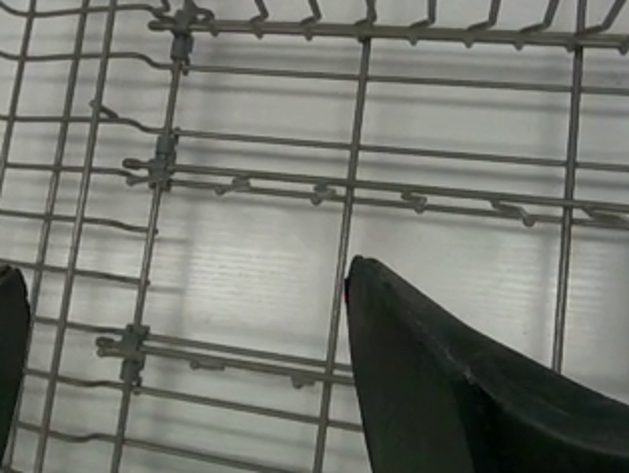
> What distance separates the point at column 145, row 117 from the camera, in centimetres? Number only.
45.9
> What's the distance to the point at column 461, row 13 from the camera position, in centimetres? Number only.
44.0
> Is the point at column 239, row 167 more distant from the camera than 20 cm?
yes
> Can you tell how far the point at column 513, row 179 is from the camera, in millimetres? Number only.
426
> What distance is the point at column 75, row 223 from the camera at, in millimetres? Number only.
447
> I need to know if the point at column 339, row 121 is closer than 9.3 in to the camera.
no
